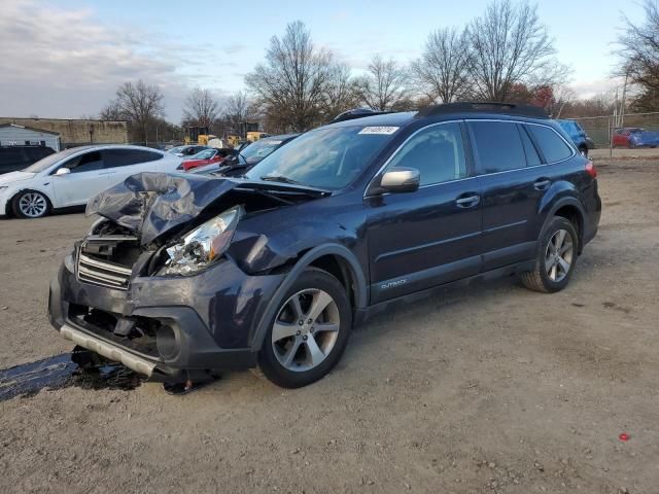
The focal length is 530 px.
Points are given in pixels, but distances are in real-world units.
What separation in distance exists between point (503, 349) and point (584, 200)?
2.43m

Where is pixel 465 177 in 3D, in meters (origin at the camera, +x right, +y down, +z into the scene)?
(1.12, -0.57, 4.36)

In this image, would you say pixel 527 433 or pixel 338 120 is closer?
pixel 527 433

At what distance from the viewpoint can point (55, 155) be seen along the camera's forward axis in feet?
40.0

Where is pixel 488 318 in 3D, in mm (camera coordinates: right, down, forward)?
(1386, 623, 4613)

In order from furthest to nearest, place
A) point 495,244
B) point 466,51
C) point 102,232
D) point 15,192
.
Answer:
point 466,51 > point 15,192 > point 495,244 > point 102,232

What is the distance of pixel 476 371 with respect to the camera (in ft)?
11.9

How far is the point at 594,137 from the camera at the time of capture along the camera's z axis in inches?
1292

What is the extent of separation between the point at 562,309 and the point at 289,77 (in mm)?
47599

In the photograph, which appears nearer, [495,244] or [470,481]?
[470,481]

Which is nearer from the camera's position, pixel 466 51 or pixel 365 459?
pixel 365 459

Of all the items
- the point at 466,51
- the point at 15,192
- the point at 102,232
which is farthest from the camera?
the point at 466,51

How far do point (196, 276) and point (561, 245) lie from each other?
3945mm

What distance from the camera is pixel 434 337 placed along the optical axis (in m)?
4.21

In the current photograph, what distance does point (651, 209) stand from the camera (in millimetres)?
10078

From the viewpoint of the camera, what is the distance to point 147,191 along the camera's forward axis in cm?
335

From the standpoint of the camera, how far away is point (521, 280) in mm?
5336

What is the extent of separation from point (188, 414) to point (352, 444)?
1.01 metres

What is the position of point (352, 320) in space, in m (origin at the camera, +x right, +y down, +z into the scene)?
(0.16, 0.51, 3.68)

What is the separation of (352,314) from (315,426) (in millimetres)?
924

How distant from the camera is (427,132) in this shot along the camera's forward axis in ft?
13.8

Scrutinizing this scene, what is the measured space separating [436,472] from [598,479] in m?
0.75

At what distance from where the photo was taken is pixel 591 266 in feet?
20.7
